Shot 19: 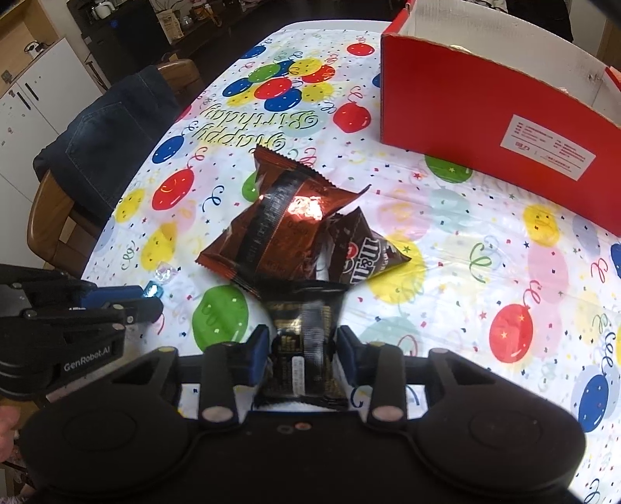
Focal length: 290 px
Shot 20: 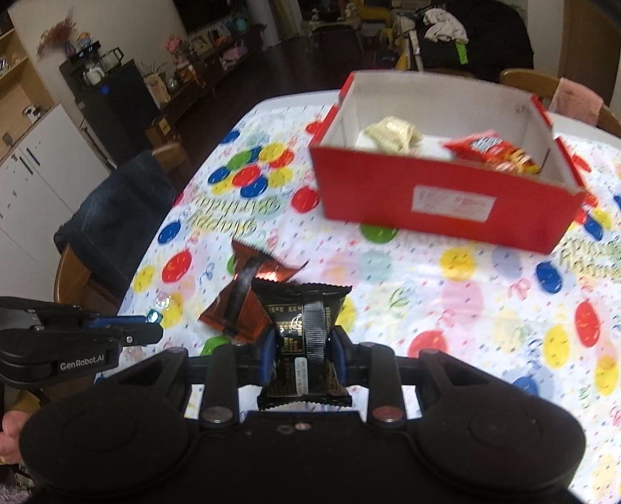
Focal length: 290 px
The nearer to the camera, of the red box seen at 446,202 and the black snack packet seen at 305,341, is the black snack packet.
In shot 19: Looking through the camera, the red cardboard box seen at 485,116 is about 16 centimetres away.
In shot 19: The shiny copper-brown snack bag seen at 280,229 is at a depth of 16 centimetres.
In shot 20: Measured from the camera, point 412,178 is 24 centimetres away.
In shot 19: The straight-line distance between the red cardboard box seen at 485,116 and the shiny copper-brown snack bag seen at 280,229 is 17 centimetres.
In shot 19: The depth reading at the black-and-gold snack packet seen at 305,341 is 14 centimetres.
